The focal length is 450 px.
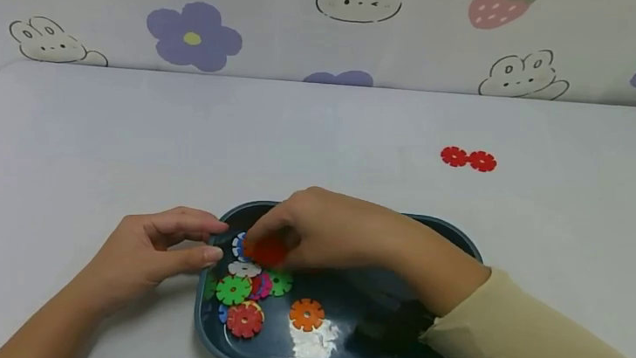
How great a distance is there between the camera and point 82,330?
0.358m

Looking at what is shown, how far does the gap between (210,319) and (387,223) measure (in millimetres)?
202

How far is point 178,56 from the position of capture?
586 mm

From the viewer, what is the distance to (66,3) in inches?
20.51

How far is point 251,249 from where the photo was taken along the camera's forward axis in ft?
1.433

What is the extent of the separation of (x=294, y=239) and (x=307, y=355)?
113mm

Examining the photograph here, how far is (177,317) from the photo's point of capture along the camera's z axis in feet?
1.378

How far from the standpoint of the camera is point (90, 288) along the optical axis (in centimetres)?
35.3

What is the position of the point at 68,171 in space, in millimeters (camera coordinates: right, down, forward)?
(-305, -9, 528)

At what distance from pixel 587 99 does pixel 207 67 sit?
0.527 meters

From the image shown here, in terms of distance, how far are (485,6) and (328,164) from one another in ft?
0.857

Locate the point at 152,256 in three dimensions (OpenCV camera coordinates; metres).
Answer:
(-0.139, 0.072, 0.372)

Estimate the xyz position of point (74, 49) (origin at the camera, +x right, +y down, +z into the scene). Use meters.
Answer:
(-0.332, -0.197, 0.585)

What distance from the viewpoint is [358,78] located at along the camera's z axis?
2.041 feet

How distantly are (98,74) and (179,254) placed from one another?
1.216 ft

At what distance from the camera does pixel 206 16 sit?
1.747ft

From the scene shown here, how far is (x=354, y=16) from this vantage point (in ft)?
1.731
